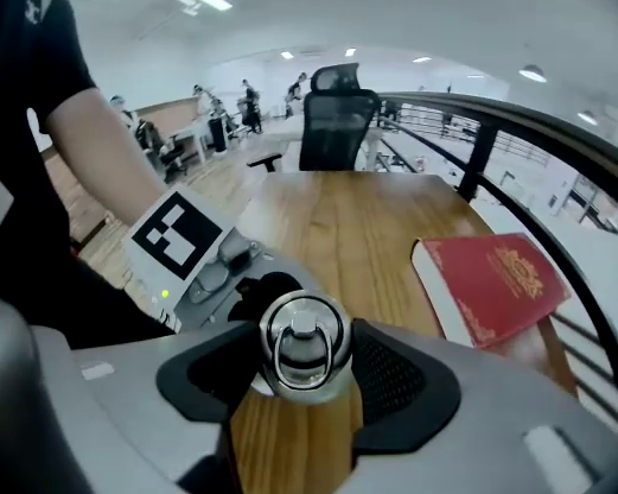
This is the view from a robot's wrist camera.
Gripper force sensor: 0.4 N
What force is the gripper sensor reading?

0.4 N

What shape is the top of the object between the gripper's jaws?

Round

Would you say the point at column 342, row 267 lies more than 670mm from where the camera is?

nope

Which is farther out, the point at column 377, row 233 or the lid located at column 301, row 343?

the point at column 377, row 233

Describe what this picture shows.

A gripper holds a shiny metal object with a ring on top over a wooden table with a red book on it, with an office chair, a railing and several people in the bright room beyond.

